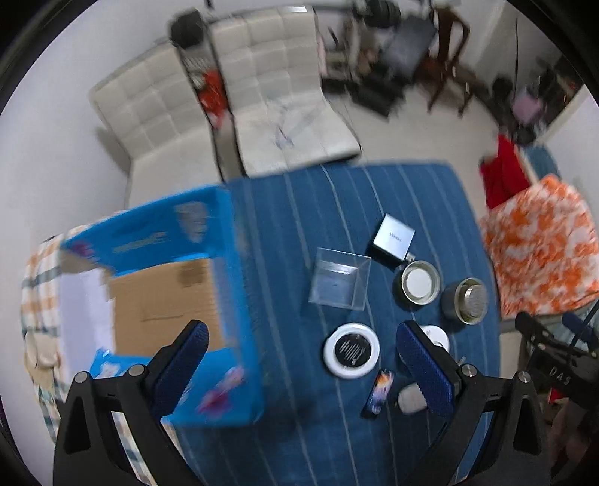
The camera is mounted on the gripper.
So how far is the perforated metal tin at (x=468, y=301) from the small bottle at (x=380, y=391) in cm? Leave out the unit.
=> 16.8
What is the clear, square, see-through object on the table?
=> It is an open transparent plastic container.
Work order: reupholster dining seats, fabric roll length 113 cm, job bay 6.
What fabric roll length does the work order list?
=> 113 cm
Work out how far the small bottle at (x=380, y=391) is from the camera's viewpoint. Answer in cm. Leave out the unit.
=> 25.3
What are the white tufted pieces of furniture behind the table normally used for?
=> Sitting on
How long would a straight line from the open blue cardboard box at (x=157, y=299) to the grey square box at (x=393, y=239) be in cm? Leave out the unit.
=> 34.3
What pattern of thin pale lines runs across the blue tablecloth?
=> Stripes
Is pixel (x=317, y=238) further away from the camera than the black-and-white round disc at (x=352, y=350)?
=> yep
